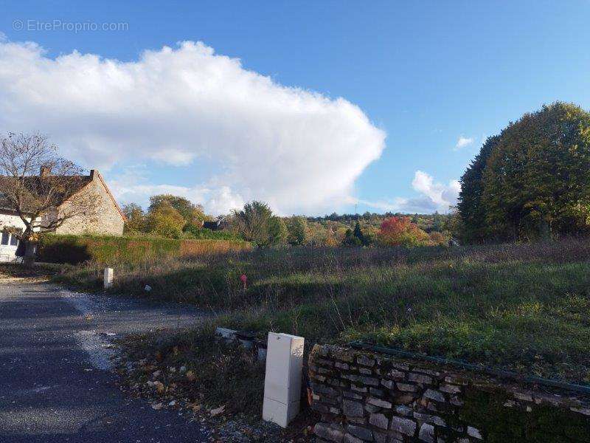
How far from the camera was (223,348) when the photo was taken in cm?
610

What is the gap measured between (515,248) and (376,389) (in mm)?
8237

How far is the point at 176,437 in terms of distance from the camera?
4.23 meters

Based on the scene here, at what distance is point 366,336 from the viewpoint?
4.48 m

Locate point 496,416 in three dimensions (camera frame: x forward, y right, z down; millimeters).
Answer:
(2889, 1517, 1467)

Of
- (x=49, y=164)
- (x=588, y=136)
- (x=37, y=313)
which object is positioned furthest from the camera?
(x=49, y=164)

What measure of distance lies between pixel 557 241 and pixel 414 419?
376 inches

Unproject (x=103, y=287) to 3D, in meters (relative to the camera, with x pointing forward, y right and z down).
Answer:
(15.47, -7.71, 2.66)

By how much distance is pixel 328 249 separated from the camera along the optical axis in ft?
52.0

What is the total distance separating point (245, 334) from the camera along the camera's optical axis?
19.9 feet

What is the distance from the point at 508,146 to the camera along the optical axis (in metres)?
15.7

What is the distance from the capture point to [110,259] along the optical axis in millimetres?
22250

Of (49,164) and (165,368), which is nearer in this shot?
(165,368)

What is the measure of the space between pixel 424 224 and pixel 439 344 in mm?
53660

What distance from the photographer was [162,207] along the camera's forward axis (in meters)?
46.8

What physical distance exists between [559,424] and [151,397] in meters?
4.76

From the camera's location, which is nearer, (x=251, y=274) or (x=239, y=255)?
(x=251, y=274)

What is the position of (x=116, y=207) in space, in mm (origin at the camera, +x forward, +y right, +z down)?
(32969, -15286, -1234)

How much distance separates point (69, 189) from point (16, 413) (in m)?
20.4

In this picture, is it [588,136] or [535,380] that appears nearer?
[535,380]

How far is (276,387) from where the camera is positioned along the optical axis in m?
4.42

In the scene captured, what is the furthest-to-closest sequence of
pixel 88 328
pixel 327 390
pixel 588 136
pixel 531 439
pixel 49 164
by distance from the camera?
pixel 49 164 → pixel 588 136 → pixel 88 328 → pixel 327 390 → pixel 531 439

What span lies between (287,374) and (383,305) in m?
2.49
